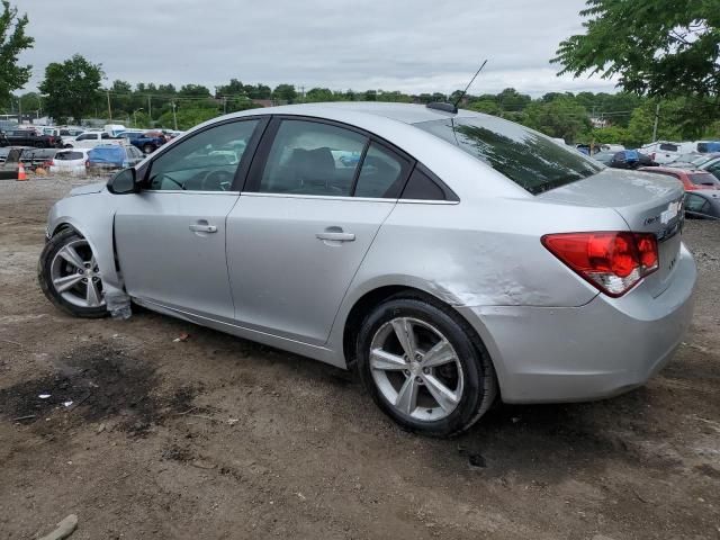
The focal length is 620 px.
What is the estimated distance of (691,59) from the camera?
9.32m

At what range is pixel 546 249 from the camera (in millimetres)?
2553

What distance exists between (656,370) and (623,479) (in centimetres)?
50

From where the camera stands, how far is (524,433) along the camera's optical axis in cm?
312

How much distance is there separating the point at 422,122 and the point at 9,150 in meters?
31.1

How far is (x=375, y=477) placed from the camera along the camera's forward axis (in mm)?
2766

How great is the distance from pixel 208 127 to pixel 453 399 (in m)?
2.38

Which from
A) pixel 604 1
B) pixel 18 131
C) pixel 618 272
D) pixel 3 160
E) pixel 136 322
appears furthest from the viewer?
pixel 18 131

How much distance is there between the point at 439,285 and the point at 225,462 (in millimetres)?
1288

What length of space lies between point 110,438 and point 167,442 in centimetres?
30

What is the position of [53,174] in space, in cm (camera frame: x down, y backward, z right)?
(-350, -2284, -1129)

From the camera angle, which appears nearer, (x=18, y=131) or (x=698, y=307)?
(x=698, y=307)

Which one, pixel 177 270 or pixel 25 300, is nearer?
pixel 177 270

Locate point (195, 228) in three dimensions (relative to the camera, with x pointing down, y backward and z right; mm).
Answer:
(-250, -3779, -1004)

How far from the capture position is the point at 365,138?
3244mm

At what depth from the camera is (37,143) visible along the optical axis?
3766 cm

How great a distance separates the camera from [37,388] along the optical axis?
3.66 m

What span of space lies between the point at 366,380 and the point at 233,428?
73cm

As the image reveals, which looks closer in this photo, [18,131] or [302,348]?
[302,348]

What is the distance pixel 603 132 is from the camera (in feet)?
217

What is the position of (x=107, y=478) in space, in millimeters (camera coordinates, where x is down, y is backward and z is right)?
(930, -2764, -1125)

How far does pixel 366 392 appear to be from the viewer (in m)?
3.61

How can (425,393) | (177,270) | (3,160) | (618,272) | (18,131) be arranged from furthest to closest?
1. (18,131)
2. (3,160)
3. (177,270)
4. (425,393)
5. (618,272)
